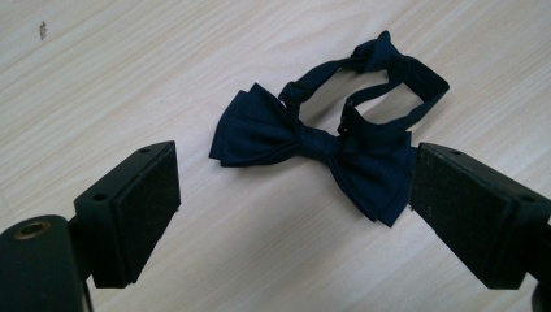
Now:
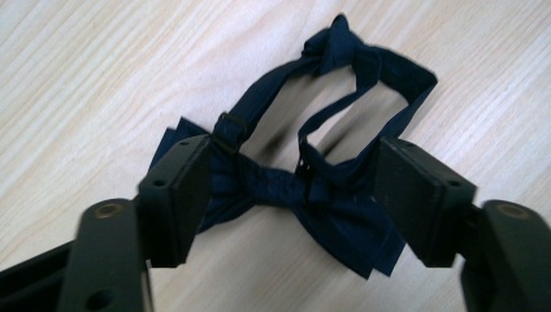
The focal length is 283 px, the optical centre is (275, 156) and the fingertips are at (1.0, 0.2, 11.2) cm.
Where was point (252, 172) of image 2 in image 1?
[303, 127]
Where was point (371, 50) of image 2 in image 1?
[404, 58]
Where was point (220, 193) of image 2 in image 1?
[274, 138]
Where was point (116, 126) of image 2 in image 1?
[200, 83]
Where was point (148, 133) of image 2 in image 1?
[224, 92]
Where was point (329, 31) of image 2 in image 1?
[375, 41]
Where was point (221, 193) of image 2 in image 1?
[276, 138]
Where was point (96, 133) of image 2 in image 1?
[184, 85]
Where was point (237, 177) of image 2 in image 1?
[291, 128]
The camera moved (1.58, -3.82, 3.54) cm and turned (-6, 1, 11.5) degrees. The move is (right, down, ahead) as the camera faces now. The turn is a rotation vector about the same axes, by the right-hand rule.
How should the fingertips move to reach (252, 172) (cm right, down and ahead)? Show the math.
Same point in image 1: (303, 127)
Lens distortion: small
Corrected for the turn = (303, 127) rotated by (6, -1, -11.5) degrees = (289, 92)
Shift in y = 92 - 172 = -80 px
Pixels from centre = 92 - 156 = -64 px
Depth = (focal length × move down - pixels from centre × move ahead) / shift = (283 × (-3.82) - (-64) × 3.54) / (-80) = (-1081.06 - (-226.56)) / (-80) = -854.5 / (-80) = 10.7 cm
Right of the camera = (x - centre x) × depth / focal length = (252 - 275) × 10.7 / 283 = -0.9 cm
Down from the camera = (y - centre y) × depth / focal length = (172 - 156) × 10.7 / 283 = 0.6 cm
Offset = (right, down, depth) - fingertips = (-0.9, 0.6, 10.7) - (1.0, 0.2, 11.2) = (-1.9, 0.4, -0.5) cm
If I closed now, would that point be between the fingertips? yes
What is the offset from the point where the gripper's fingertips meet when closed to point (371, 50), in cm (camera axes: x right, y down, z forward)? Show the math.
Same point in image 1: (404, 58)
Lens distortion: small
Corrected for the turn = (404, 58) rotated by (6, -1, -11.5) degrees = (378, 0)
Shift in y = 0 - 50 = -50 px
Pixels from centre = 0 - 156 = -156 px
Depth = (focal length × move down - pixels from centre × move ahead) / shift = (283 × (-3.82) - (-156) × 3.54) / (-50) = (-1081.06 - (-552.24)) / (-50) = -528.82 / (-50) = 10.6 cm
Right of the camera = (x - centre x) × depth / focal length = (371 - 275) × 10.6 / 283 = 3.6 cm
Down from the camera = (y - centre y) × depth / focal length = (50 - 156) × 10.6 / 283 = -4.0 cm
Offset = (right, down, depth) - fingertips = (3.6, -4.0, 10.6) - (1.0, 0.2, 11.2) = (2.6, -4.2, -0.6) cm
If I closed now, would that point be between the fingertips? no
